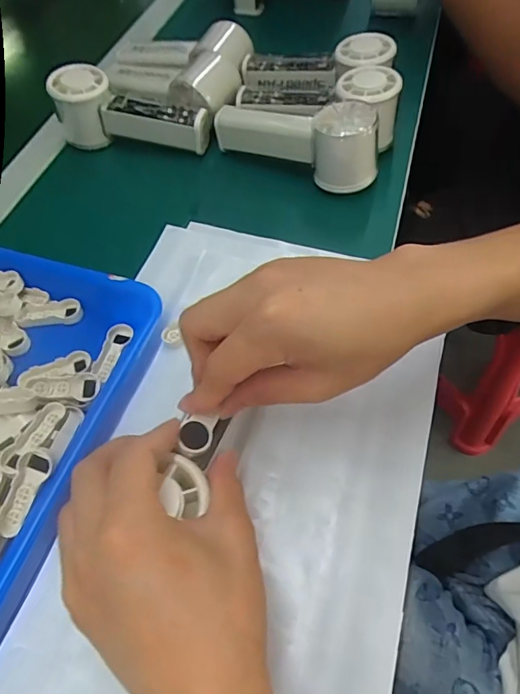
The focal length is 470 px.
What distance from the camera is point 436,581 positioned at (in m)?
0.395

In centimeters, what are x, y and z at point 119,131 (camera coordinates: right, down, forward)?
(-14.0, -21.4, 46.6)

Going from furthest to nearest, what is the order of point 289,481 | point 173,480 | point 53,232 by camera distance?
point 53,232, point 289,481, point 173,480

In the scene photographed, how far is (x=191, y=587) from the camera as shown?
0.586 feet

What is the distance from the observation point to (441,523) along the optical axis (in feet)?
1.356

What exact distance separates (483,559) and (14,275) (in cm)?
44.0

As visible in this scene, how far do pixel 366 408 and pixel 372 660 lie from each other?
0.445 ft

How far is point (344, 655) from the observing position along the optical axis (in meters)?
0.240

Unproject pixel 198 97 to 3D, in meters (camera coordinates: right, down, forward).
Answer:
(-0.059, -0.240, 0.451)

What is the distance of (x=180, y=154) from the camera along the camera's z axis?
471mm

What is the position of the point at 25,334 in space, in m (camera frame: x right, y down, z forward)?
(-0.177, -0.009, 0.352)

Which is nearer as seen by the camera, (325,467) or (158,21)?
(325,467)

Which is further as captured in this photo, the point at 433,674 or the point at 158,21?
the point at 158,21

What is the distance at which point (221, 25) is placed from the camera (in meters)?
0.483

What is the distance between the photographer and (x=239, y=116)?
1.437ft

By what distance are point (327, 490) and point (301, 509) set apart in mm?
20

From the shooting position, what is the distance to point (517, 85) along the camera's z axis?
493mm

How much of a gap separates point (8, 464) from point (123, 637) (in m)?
0.144

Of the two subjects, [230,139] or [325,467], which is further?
[230,139]

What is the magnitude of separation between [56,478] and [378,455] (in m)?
0.193

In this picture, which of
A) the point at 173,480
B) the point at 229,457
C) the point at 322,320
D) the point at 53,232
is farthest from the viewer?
the point at 53,232

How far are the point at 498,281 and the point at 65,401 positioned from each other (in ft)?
0.895

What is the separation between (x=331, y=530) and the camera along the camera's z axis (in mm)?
270
